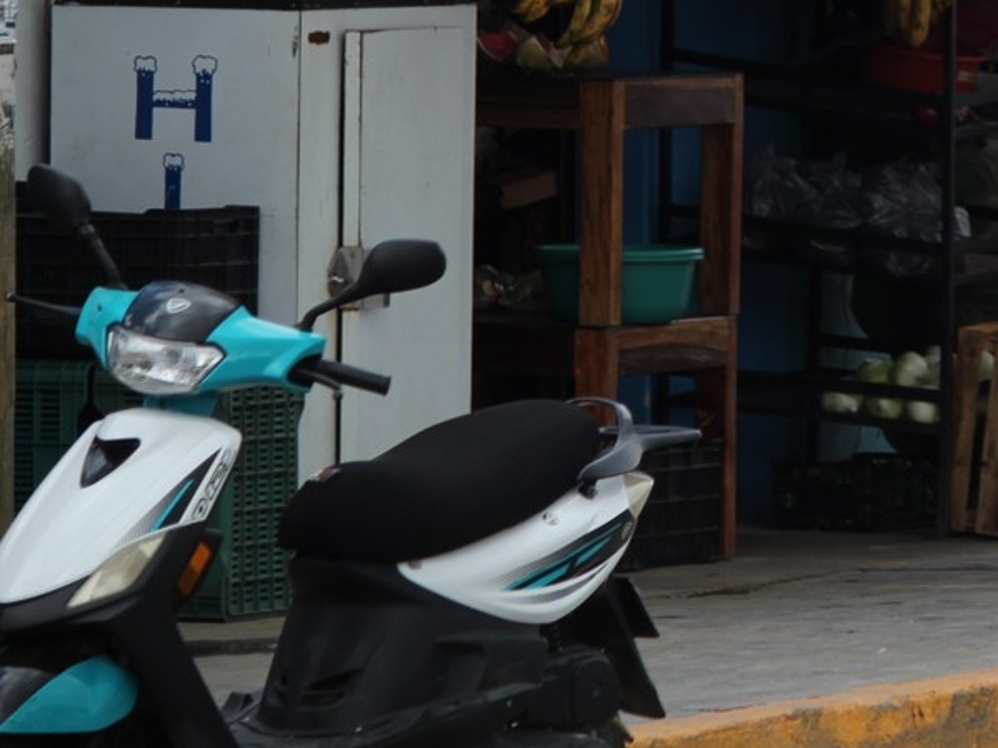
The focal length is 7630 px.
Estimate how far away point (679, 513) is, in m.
19.60
